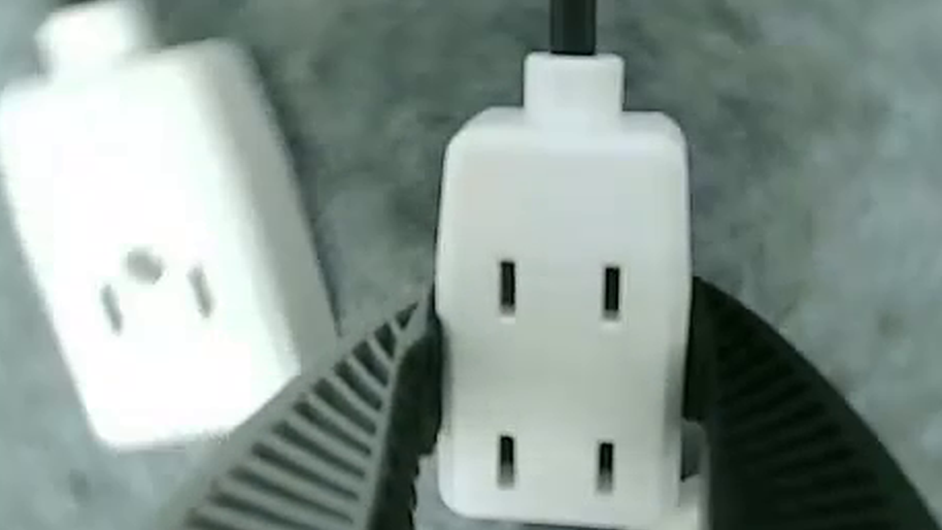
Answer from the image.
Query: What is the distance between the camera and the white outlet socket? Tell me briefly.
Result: Looks like 10.9 cm.
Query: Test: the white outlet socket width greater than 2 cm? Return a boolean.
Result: True
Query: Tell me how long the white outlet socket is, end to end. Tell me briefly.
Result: Probably 5.8 cm.
